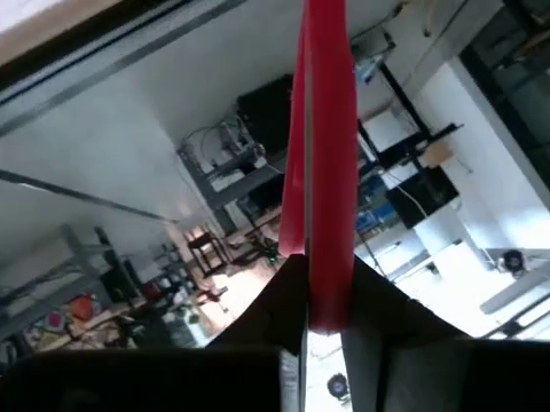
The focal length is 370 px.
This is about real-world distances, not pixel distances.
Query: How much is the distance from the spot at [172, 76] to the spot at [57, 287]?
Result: roughly 2.48m
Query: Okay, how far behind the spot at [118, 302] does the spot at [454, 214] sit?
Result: roughly 1.12m
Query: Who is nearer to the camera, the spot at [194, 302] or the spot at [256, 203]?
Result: the spot at [256, 203]
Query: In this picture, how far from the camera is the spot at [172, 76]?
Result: roughly 2.02m
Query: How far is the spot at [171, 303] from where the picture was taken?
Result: roughly 3.80m
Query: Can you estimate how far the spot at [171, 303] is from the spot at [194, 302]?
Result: roughly 0.25m
